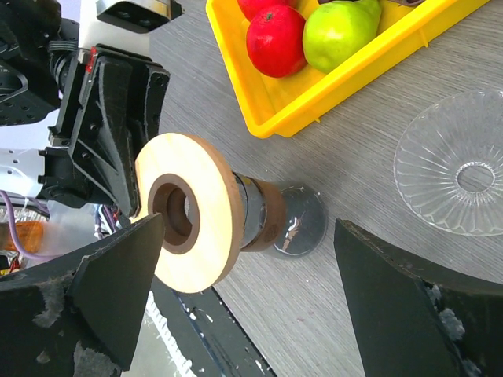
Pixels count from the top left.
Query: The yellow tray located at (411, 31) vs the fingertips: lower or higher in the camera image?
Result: In the camera image, the yellow tray located at (411, 31) appears higher than the fingertips.
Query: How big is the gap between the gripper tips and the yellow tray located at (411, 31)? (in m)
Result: It's 0.232 meters.
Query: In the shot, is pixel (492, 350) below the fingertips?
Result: Yes.
